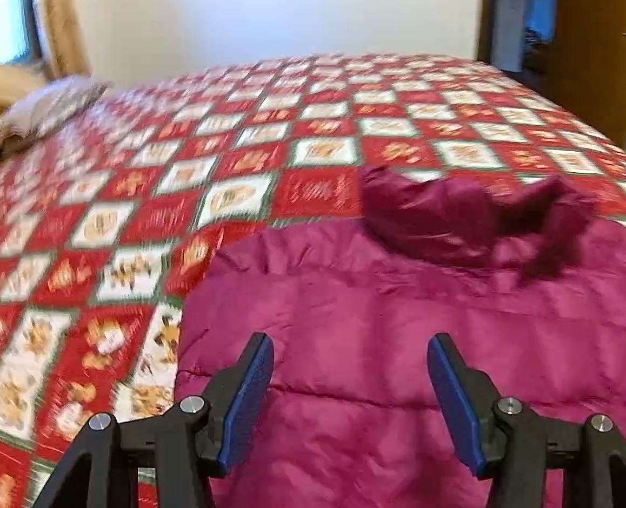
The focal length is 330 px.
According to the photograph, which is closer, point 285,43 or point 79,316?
point 79,316

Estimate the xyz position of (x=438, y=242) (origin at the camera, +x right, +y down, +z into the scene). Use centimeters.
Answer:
(9.3, -0.9, 23.6)

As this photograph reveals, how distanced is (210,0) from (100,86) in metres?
0.90

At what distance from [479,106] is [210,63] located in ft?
5.91

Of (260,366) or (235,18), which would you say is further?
(235,18)

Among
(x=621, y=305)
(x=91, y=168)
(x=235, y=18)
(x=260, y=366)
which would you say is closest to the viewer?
(x=260, y=366)

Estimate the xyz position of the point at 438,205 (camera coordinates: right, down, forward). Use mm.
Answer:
(90, -36, 228)

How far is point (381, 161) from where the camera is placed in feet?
1.29

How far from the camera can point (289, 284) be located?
215 millimetres

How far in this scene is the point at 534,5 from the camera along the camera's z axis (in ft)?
8.22

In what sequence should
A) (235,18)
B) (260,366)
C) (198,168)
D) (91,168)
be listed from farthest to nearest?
(235,18), (91,168), (198,168), (260,366)

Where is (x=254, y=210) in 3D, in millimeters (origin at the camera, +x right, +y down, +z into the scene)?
(-60, -44, 334)

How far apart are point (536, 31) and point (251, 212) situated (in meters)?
4.54

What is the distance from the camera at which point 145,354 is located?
0.22 meters

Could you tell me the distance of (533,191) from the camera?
0.23 metres

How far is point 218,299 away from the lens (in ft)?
0.68

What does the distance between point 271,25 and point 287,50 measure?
0.649 ft

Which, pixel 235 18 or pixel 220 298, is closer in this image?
pixel 220 298

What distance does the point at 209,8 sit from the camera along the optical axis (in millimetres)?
1538

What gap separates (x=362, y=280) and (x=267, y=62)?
1.11 metres

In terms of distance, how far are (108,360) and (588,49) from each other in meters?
2.80

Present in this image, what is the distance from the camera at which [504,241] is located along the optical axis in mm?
233

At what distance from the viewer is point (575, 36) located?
144.7 centimetres
